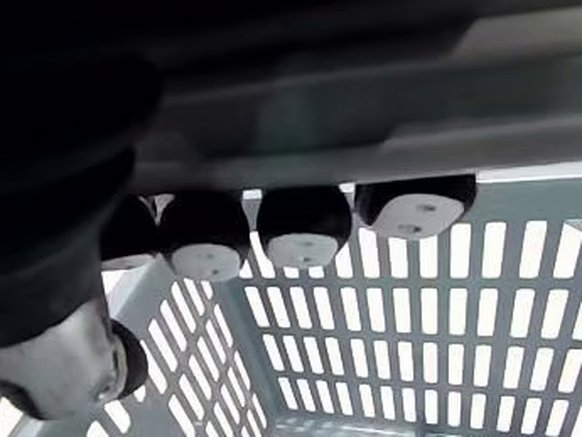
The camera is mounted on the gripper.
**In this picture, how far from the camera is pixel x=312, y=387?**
~35.7 centimeters

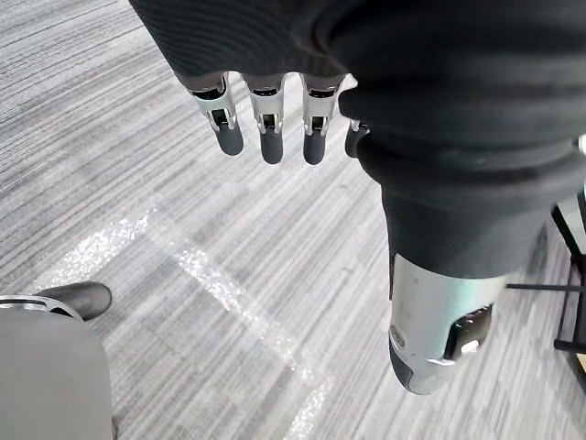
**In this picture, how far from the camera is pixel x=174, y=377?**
~52.8 centimeters

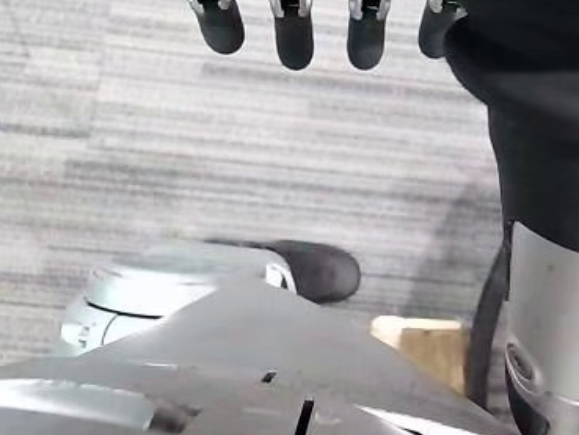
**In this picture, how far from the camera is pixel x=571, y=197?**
~6.1 centimeters

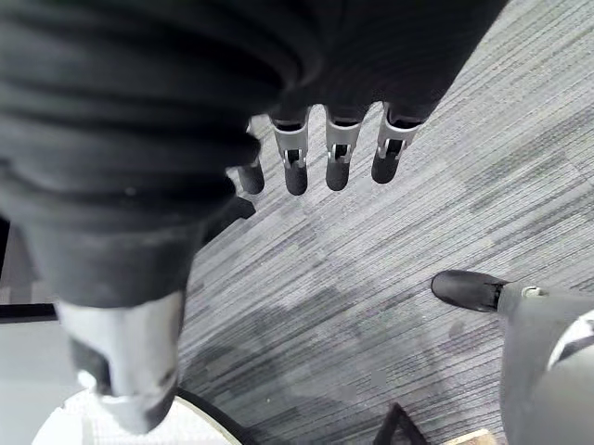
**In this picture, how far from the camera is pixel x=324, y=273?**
~67.8 centimeters

